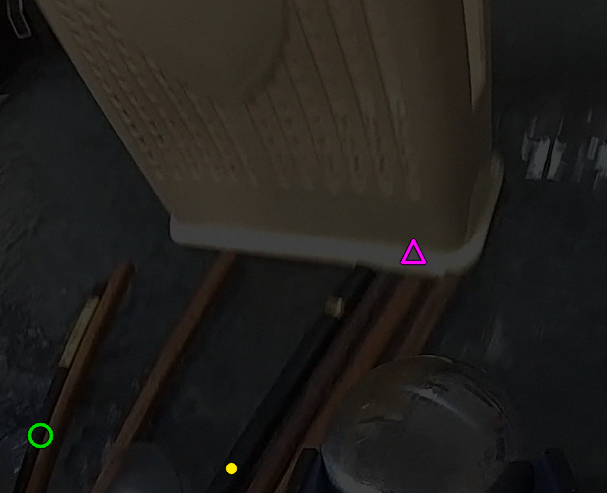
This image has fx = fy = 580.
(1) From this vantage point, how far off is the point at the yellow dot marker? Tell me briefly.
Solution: Estimated at 16.4 cm.
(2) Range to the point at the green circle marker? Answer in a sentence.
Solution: I'd estimate 19.6 cm.
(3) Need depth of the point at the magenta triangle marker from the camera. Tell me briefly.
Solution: About 20.1 cm.
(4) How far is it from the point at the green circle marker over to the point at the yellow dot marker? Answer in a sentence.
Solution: They're about 8.6 cm apart.
